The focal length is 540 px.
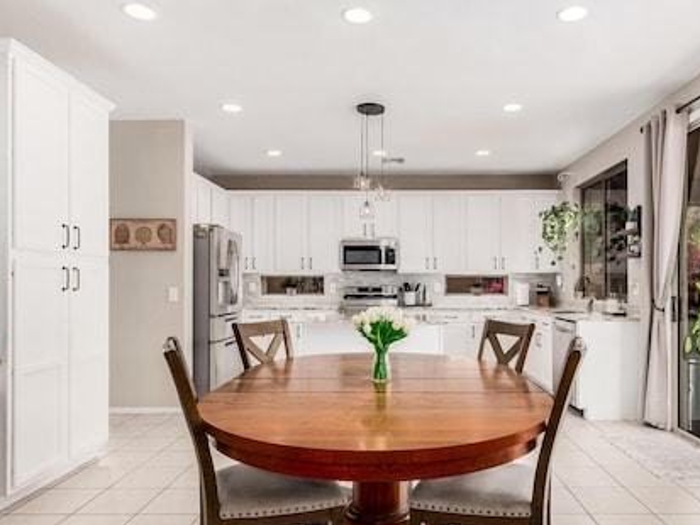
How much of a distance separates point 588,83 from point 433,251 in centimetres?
337

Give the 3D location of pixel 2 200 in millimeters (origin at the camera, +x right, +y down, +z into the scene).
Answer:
(-1733, -306, 2887)

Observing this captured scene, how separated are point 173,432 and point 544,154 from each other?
4782 millimetres

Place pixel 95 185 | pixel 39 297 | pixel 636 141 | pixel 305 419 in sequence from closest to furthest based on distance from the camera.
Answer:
1. pixel 305 419
2. pixel 39 297
3. pixel 95 185
4. pixel 636 141

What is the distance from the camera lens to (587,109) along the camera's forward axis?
445 centimetres

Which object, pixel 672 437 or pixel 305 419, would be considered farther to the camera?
pixel 672 437

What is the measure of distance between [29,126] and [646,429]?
183 inches

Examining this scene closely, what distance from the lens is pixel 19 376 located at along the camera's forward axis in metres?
2.92

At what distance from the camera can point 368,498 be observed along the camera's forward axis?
2.29 meters

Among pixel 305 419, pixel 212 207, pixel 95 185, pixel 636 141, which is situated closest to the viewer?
pixel 305 419

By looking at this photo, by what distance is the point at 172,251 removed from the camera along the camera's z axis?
196 inches

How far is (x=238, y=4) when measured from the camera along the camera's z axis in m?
2.94

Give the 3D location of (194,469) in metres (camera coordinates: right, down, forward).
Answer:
(-0.98, 1.32, 3.49)

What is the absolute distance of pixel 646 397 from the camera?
13.7 feet

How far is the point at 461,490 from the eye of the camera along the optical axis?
178cm

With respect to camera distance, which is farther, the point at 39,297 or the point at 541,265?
the point at 541,265

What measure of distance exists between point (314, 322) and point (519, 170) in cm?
357

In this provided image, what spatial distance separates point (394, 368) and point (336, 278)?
4.65 meters

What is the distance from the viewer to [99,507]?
293cm

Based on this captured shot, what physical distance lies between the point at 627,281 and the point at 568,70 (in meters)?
2.26

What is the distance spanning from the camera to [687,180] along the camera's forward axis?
13.1ft

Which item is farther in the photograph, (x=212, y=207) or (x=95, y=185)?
(x=212, y=207)

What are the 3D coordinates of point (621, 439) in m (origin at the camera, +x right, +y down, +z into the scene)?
(2.03, 1.33, 3.87)
